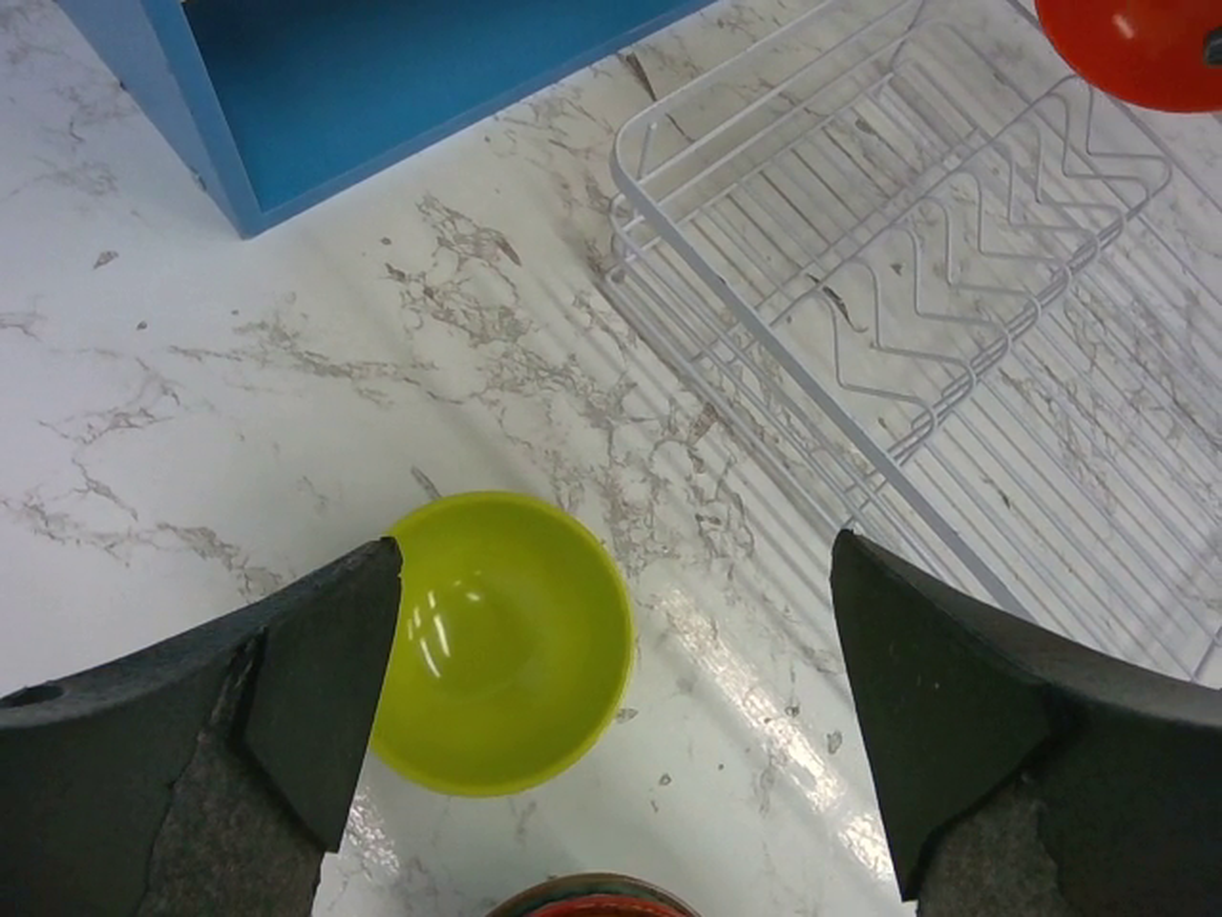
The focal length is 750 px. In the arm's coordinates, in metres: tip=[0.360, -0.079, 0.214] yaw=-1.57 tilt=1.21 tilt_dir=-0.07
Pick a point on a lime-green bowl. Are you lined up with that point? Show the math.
Lime-green bowl: at (510, 658)
Where the gripper would land, going straight down: (538, 639)
Offset right in the image ≈ -0.012 m
Offset up in the image ≈ -0.008 m
Image right, in the arm's axes = (cos(yaw), sin(yaw)) = (cos(-1.57), sin(-1.57)) = (0.001, -1.000)
Image up, in the arm's axes = (-sin(yaw), cos(yaw)) = (1.000, 0.001)
Move = offset right · image right + offset up · image up = -0.012 · (0.001, -1.000) + (-0.008) · (1.000, 0.001) = (-0.008, 0.012) m
Target = tip + move = (0.360, -0.079) + (-0.008, 0.012) = (0.352, -0.067) m
Length of the move = √((-0.008)² + 0.012²) = 0.014 m
Lined up (within 0.02 m)? 0.014 < 0.02, so yes
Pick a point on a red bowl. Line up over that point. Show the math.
Red bowl: at (1138, 48)
Where the gripper would land, going straight down: (538, 639)
Offset right in the image ≈ 0.237 m
Offset up in the image ≈ 0.238 m
Image right, in the arm's axes = (cos(yaw), sin(yaw)) = (cos(-1.57), sin(-1.57)) = (0.001, -1.000)
Image up, in the arm's axes = (-sin(yaw), cos(yaw)) = (1.000, 0.001)
Move = offset right · image right + offset up · image up = 0.237 · (0.001, -1.000) + 0.238 · (1.000, 0.001) = (0.238, -0.237) m
Target = tip + move = (0.360, -0.079) + (0.238, -0.237) = (0.598, -0.316) m
Length of the move = √(0.238² + (-0.237)²) = 0.336 m
Lined up already (within 0.02 m)? 0.336 ≥ 0.02, so no
